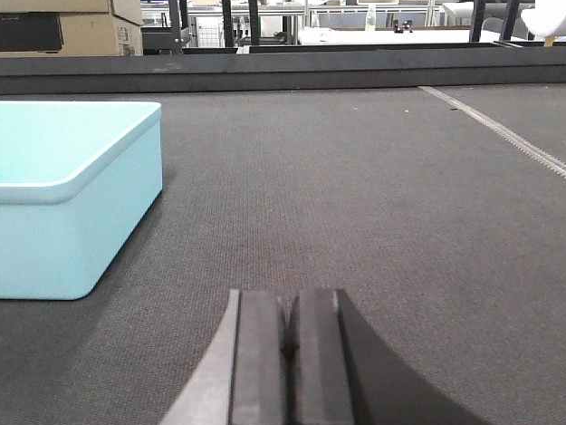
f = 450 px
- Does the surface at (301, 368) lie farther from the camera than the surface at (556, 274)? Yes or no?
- no
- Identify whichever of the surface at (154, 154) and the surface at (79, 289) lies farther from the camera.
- the surface at (154, 154)
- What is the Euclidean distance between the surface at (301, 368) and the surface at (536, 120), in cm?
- 80.0 cm
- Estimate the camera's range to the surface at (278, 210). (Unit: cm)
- 46.6 cm
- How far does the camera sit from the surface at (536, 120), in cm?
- 74.1 cm
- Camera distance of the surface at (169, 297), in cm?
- 33.7 cm
